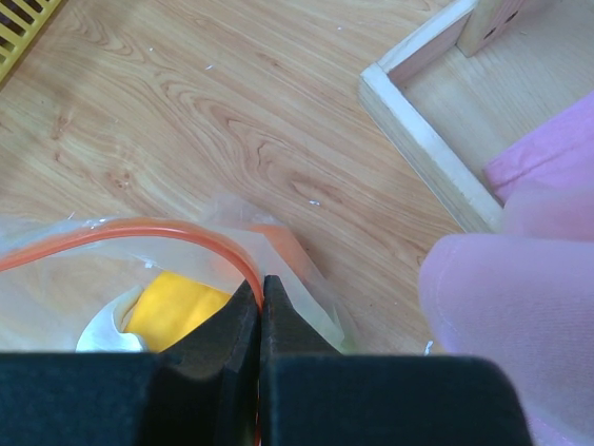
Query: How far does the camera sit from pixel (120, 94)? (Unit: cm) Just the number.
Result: 39
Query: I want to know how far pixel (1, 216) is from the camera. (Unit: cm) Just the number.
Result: 39
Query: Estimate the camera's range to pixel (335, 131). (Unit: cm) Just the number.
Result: 36
